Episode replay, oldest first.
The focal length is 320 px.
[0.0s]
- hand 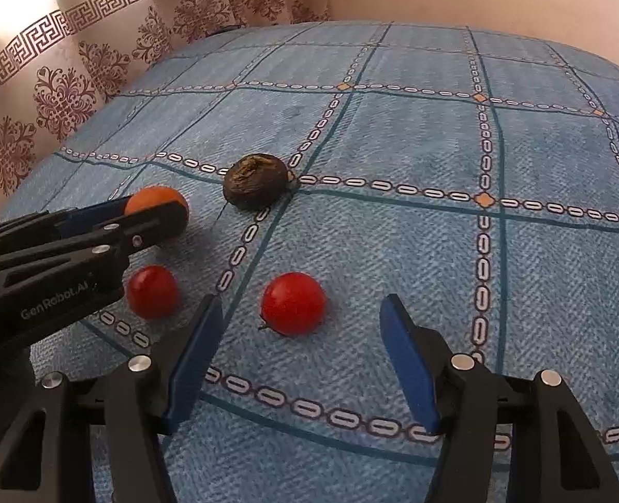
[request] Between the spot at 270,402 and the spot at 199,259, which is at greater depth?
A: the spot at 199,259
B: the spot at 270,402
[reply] A: the spot at 199,259
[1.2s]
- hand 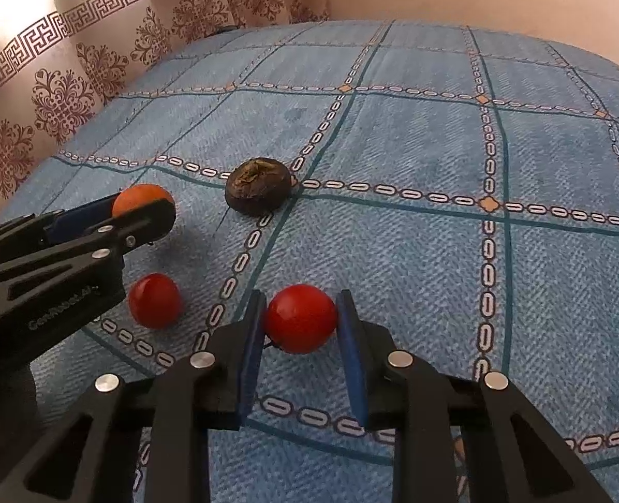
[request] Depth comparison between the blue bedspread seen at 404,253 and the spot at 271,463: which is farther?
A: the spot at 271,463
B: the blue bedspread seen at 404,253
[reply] B: the blue bedspread seen at 404,253
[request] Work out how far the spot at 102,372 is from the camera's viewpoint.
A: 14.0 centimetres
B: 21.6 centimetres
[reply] A: 14.0 centimetres
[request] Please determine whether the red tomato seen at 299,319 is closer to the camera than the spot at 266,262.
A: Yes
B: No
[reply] A: Yes
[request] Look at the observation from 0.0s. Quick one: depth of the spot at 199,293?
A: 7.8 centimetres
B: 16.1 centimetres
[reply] B: 16.1 centimetres
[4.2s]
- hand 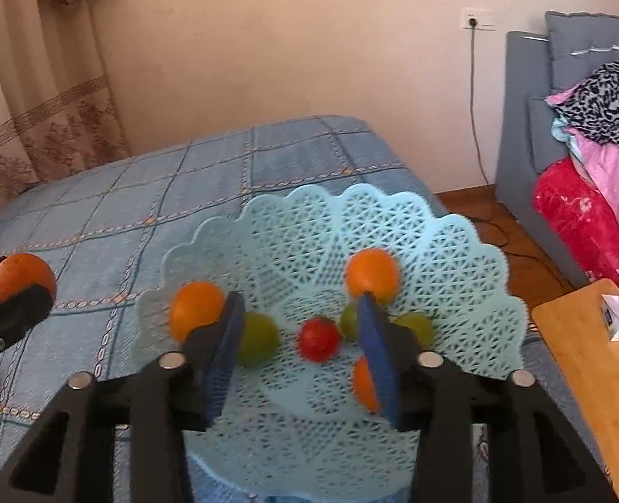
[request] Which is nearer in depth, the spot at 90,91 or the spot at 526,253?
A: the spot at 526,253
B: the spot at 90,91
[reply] B: the spot at 90,91
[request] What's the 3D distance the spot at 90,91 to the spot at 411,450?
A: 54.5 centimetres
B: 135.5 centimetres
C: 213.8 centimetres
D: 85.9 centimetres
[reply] B: 135.5 centimetres
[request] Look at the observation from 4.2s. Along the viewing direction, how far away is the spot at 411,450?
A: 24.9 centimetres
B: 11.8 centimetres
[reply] B: 11.8 centimetres
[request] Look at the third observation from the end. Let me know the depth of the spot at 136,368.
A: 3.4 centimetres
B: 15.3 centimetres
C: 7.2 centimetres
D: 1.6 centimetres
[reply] C: 7.2 centimetres
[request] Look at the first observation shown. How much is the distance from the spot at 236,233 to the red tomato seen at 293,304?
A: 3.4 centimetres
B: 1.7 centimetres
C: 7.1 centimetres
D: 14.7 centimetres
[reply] C: 7.1 centimetres
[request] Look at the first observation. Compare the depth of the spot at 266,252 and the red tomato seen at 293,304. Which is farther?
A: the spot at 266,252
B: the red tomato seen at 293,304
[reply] A: the spot at 266,252
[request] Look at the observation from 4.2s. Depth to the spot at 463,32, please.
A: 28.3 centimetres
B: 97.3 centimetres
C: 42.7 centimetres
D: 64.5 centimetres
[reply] B: 97.3 centimetres
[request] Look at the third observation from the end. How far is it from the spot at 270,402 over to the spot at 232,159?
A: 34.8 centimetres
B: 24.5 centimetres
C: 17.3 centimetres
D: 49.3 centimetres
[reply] C: 17.3 centimetres
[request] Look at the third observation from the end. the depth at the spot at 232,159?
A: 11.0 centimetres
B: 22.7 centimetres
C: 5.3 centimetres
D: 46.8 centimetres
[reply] B: 22.7 centimetres
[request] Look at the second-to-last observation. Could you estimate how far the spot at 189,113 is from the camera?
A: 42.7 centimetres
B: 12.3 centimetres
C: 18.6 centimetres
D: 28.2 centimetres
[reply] D: 28.2 centimetres
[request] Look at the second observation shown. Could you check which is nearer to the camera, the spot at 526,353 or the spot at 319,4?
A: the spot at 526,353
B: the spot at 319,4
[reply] A: the spot at 526,353
